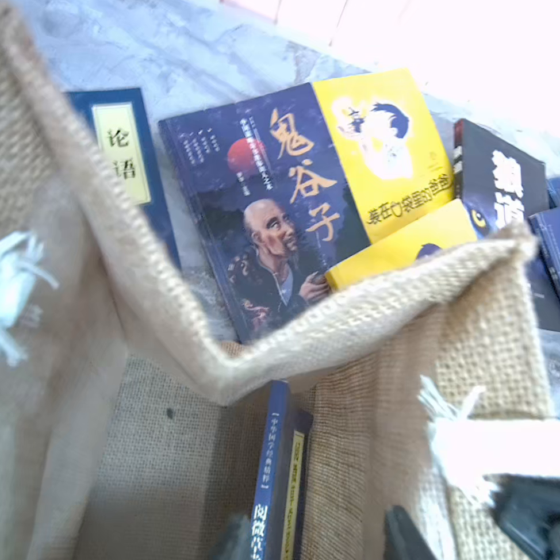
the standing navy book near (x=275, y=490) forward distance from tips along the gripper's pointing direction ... 2.0 inches.
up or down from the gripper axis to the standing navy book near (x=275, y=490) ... Down.
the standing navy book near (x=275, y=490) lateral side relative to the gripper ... Left.
